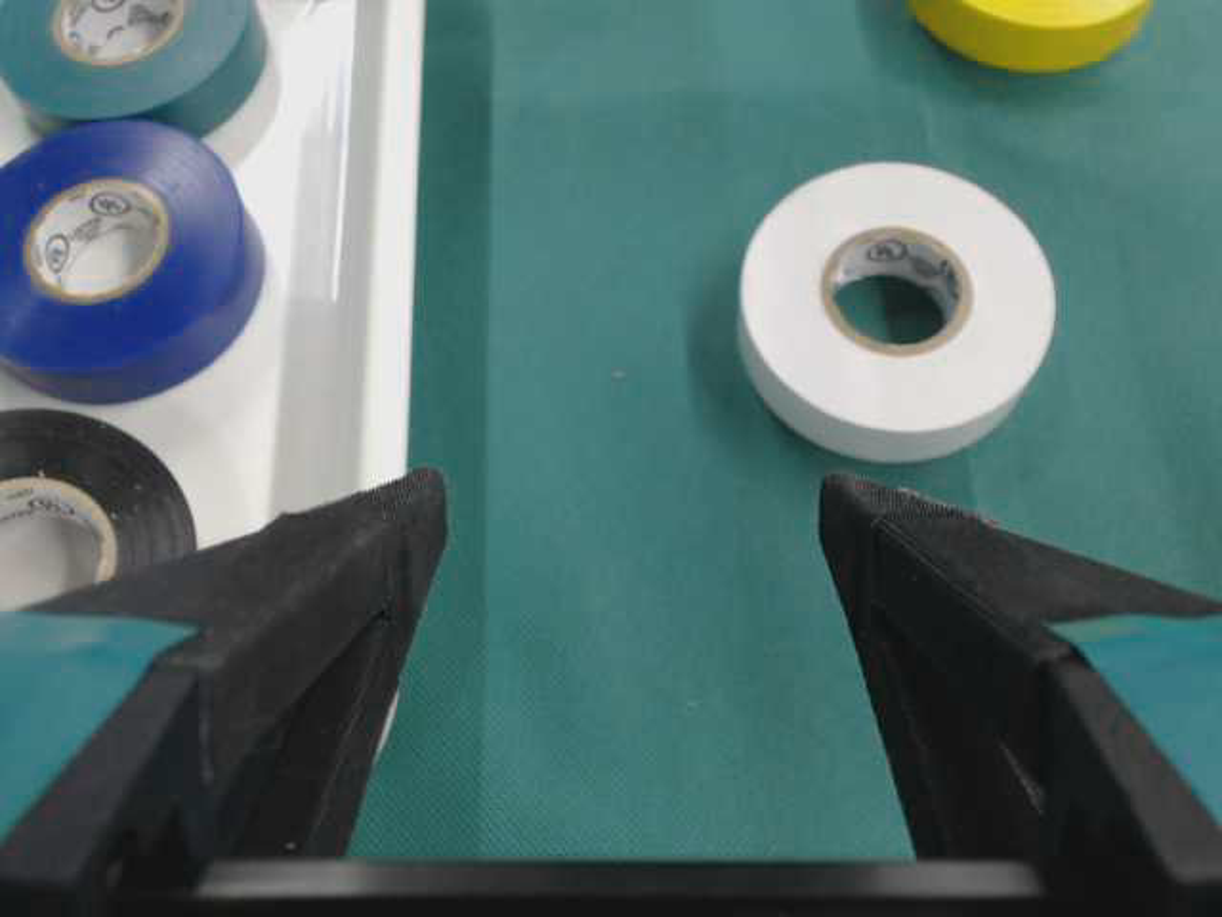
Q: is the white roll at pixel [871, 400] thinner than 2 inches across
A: no
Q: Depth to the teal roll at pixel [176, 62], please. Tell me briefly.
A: Depth: 13.1 inches.
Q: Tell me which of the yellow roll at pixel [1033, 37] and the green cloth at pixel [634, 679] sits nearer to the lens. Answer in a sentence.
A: I'd say the green cloth.
